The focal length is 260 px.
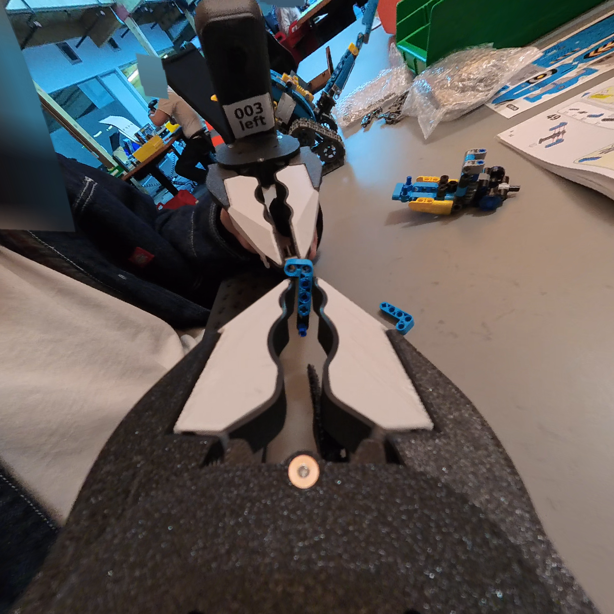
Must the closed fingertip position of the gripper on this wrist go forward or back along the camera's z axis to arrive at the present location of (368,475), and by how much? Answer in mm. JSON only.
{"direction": "back", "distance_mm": 101}

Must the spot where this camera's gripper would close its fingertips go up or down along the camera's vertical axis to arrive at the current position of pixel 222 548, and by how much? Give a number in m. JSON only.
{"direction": "down", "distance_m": 0.054}

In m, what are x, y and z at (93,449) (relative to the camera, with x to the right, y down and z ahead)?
(-0.196, 0.131, 0.237)

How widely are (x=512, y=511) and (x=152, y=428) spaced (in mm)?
79

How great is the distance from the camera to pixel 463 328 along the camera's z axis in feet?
0.597

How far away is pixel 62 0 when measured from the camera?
3.910 m

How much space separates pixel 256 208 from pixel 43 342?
23.5 cm

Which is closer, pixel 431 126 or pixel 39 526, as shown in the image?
pixel 39 526

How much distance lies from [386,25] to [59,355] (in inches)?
41.06

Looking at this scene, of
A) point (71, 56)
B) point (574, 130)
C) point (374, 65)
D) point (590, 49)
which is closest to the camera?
point (574, 130)

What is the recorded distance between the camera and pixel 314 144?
0.424 m

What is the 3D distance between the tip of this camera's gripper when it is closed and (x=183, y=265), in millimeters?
269

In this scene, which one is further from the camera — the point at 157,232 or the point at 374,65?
the point at 374,65

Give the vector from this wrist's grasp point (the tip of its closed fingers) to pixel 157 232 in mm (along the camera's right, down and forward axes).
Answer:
(-197, -83, 189)

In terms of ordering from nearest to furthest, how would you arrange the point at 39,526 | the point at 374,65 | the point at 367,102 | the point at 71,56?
the point at 39,526 < the point at 367,102 < the point at 374,65 < the point at 71,56

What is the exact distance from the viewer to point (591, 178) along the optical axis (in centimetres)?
18.9

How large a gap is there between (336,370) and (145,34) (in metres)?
7.711

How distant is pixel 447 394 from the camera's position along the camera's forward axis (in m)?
0.071

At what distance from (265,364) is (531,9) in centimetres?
56.9

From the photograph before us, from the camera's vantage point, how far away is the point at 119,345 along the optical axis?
0.927ft

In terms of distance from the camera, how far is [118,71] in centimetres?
498.5

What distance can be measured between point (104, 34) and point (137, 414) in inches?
303.99

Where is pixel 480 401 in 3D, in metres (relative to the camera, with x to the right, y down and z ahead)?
(0.103, 0.056, 0.153)

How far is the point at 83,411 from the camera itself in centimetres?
23.7

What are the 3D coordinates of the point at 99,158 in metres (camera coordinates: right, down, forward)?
(-3.318, -2.385, 4.127)

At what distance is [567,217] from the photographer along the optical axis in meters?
0.193

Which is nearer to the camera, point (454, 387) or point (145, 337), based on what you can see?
point (454, 387)
